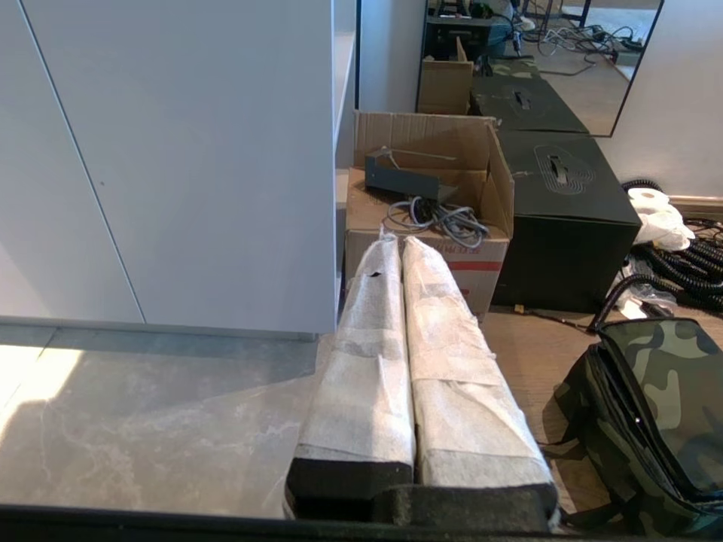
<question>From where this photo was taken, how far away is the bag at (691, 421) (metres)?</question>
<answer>Estimated at 0.645 metres.</answer>
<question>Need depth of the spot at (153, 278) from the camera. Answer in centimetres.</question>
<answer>Looks like 72.0 centimetres.</answer>
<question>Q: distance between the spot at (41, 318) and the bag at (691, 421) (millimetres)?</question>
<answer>Roughly 1034 millimetres in a straight line.</answer>
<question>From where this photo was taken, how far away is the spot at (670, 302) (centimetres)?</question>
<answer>The depth is 103.1 centimetres.</answer>
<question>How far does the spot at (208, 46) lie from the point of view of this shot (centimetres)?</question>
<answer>49.3 centimetres, roughly.</answer>
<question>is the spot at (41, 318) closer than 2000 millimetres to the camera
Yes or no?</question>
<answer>yes</answer>
